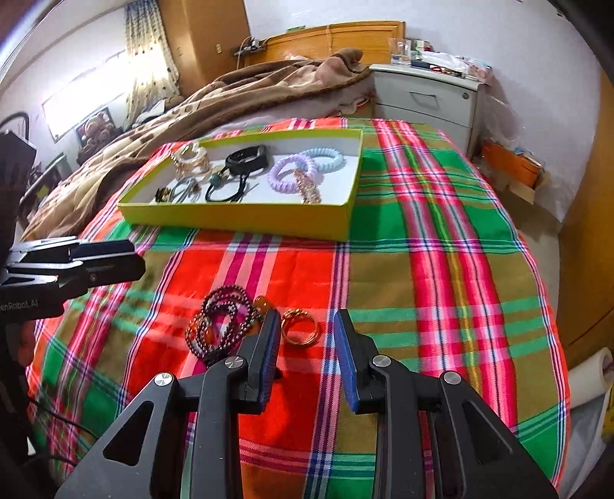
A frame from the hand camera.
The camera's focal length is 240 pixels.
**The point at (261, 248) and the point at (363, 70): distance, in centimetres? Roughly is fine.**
94 centimetres

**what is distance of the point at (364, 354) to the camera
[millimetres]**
83 millimetres

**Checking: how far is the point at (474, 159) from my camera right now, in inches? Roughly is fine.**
29 inches

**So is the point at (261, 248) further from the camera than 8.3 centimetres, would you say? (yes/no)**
yes

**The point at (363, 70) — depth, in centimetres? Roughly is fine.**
70 centimetres

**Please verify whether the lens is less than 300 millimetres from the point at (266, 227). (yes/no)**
yes

